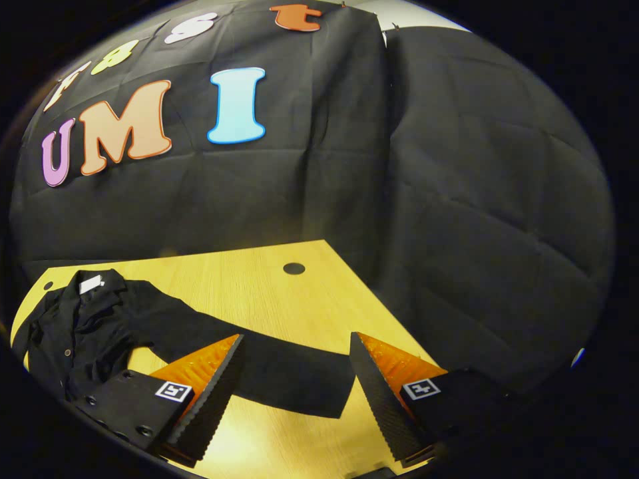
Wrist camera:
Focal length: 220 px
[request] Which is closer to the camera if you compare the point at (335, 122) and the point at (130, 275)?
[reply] The point at (130, 275)
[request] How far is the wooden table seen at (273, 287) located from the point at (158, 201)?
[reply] 44.4 centimeters
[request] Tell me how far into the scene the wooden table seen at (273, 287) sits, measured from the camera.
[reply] 41.9 centimeters
